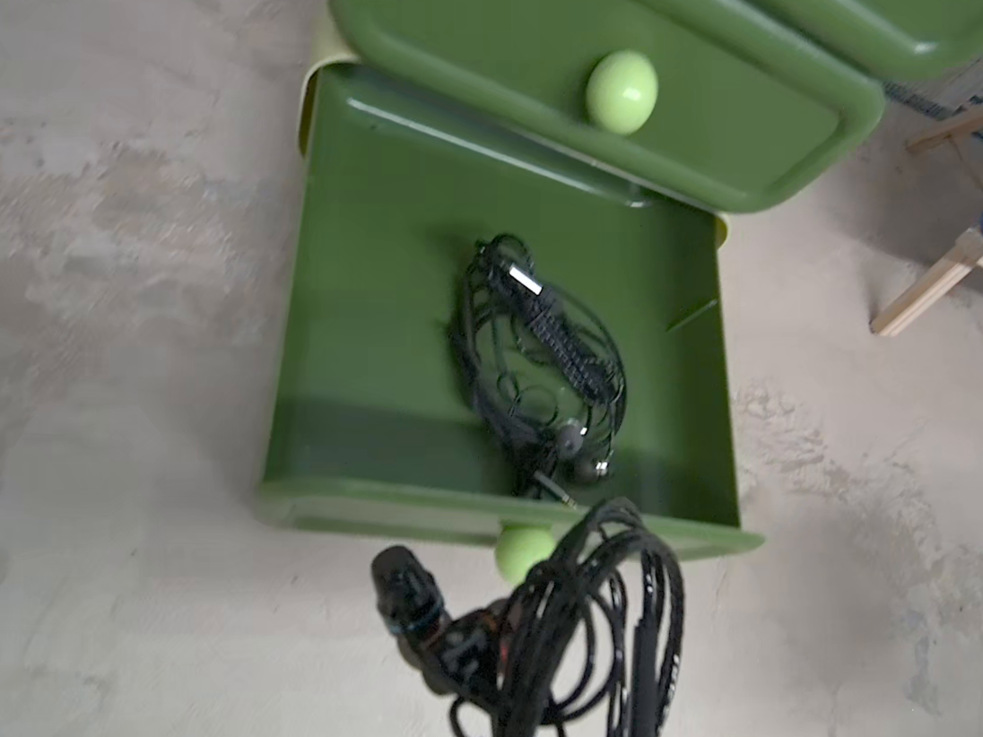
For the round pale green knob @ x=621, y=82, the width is 2.2 centimetres.
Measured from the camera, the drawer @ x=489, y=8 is 18.0 centimetres away.
